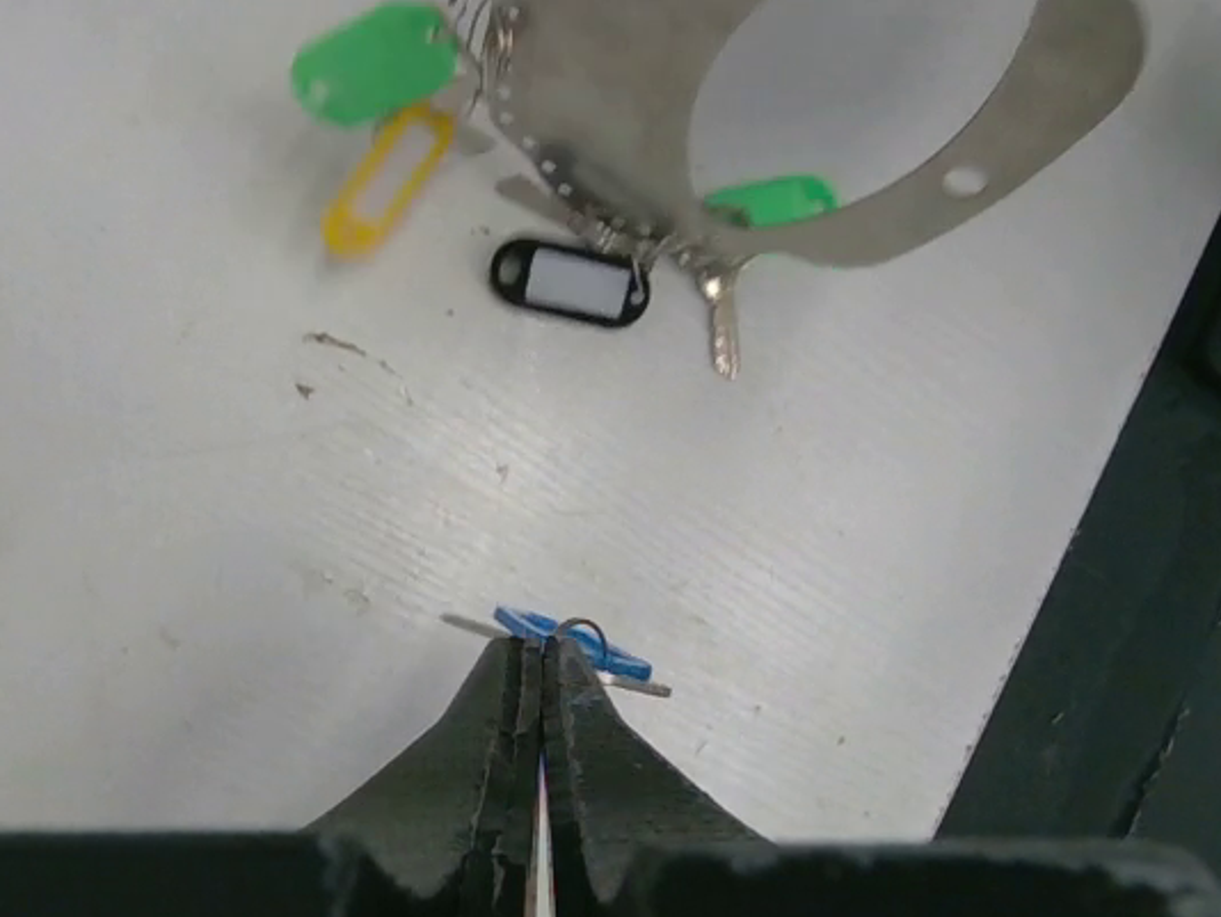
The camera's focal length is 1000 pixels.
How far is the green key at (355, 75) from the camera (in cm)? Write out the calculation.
Physical size ≈ 4.8 cm
Edge pixels: (299, 104), (448, 29)
Size in the image = √((448 - 299)² + (104 - 29)²) = 167 px
Depth = focal length · physical size / size in the image = 1000 · 4.8 / 167 = 28.7 cm
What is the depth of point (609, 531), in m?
0.296
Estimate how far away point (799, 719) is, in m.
0.302
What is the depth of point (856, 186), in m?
0.322
